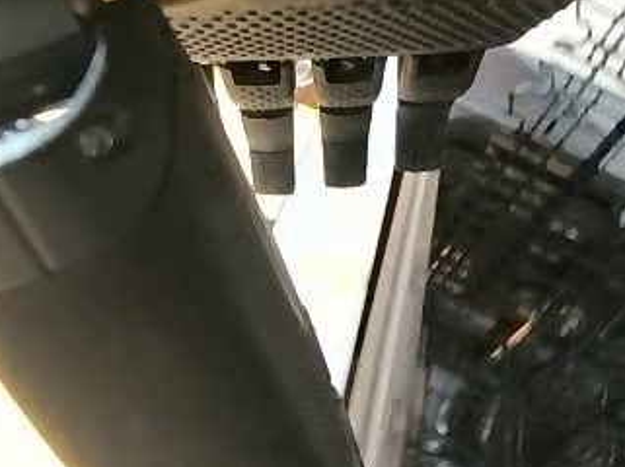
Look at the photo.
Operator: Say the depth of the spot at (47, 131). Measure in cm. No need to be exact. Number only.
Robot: 5
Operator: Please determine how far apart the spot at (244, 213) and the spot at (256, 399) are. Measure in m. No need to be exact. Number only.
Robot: 0.02
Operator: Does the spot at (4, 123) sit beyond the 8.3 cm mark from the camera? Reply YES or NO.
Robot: NO
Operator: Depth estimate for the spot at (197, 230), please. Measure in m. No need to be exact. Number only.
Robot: 0.05
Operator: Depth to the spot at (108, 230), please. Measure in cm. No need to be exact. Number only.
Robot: 5
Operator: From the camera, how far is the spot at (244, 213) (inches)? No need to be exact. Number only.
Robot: 2
